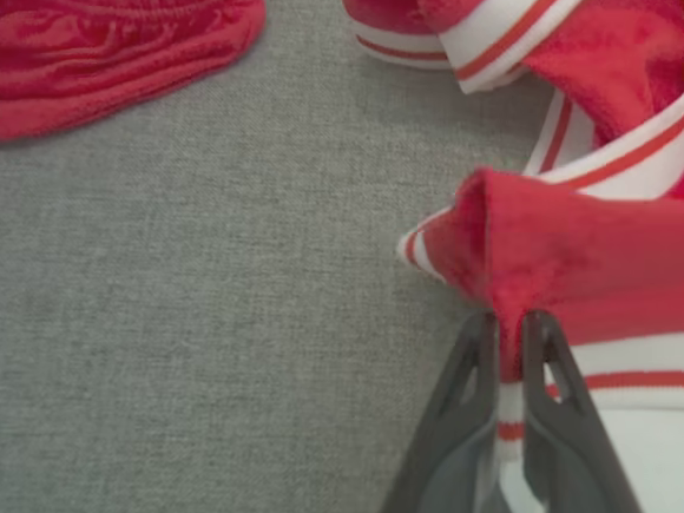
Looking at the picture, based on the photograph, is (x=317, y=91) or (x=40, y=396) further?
(x=317, y=91)

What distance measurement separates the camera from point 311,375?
146mm

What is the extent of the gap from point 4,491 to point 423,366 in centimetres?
9.8

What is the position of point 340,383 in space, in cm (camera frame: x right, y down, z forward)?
(0.0, 3.1, 14.5)

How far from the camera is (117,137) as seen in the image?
0.184 meters

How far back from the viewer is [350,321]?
15.1 centimetres

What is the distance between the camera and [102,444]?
5.74 inches

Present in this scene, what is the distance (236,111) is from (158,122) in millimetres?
22

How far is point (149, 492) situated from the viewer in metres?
0.140

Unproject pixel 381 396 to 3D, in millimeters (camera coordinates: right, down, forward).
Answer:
(9, 34, 142)

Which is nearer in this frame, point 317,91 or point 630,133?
point 630,133

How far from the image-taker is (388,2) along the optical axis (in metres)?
0.157

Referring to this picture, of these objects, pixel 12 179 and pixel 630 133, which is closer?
pixel 630 133

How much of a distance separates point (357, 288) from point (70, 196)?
0.268ft

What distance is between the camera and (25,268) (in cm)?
16.8

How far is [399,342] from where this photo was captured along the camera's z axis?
0.147 metres

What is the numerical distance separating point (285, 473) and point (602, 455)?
88mm

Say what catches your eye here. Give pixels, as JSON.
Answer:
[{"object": "pinched fabric", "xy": [511, 346]}]
